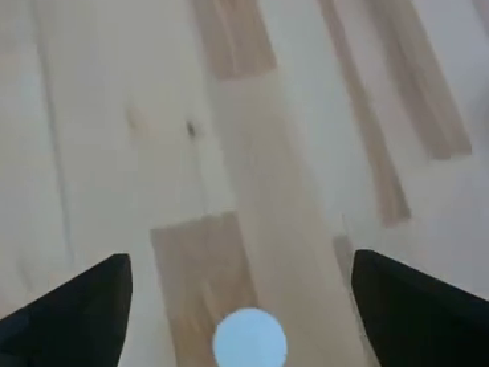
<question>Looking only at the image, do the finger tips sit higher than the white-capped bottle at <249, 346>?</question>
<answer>Yes.</answer>
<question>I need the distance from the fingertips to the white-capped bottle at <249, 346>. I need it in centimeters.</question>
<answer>About 6.3 cm straight-line.</answer>
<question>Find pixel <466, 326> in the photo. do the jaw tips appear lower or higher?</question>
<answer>In the photo, the jaw tips appear higher than pixel <466, 326>.</answer>
